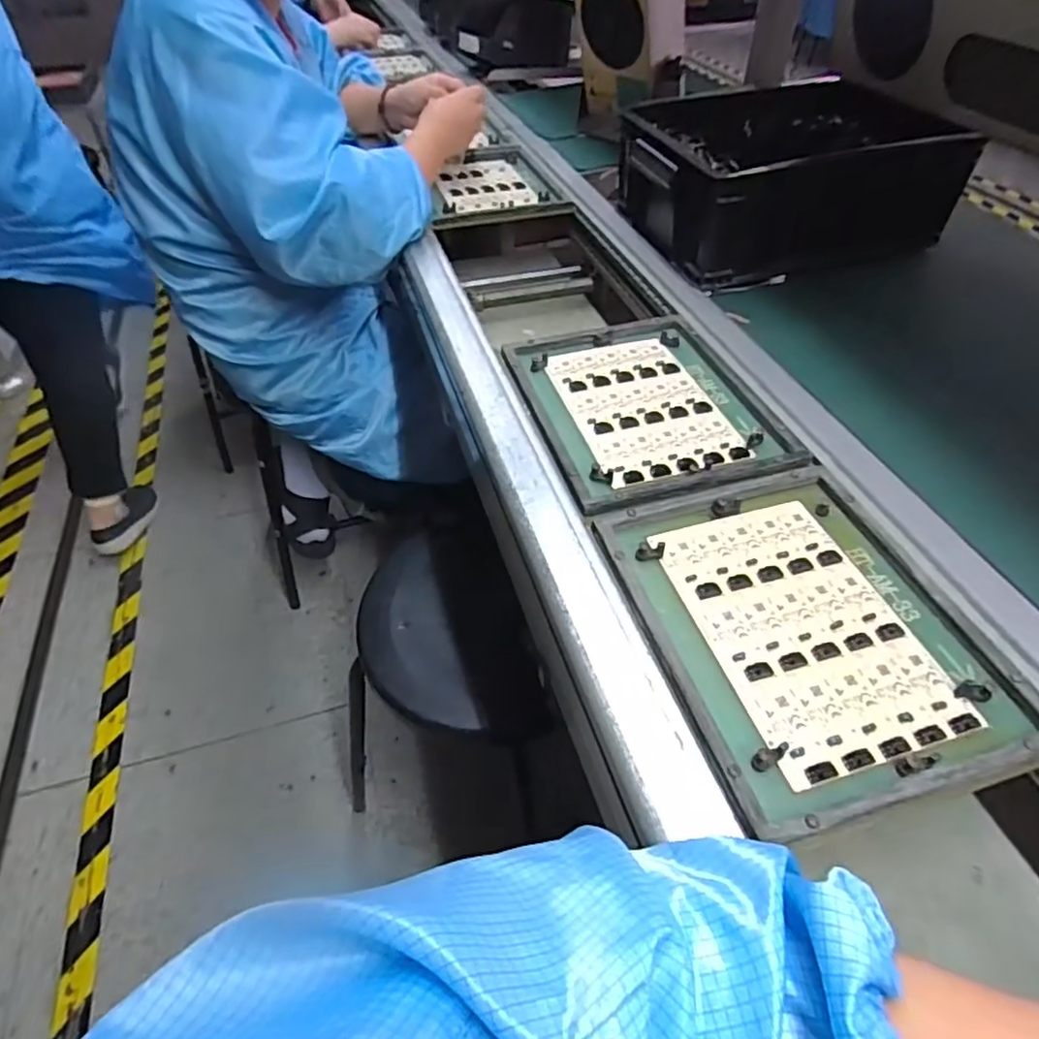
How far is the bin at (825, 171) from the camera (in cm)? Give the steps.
Opposite edges: (618, 197), (982, 152)
Actual span ≈ 45.0 cm
Apparent span = √((982 - 618)² + (197 - 152)²) = 367 px
Focal length ≈ 630 px
Depth = focal length × actual span / apparent span = 630 × 45.0 / 367 = 77.2 cm
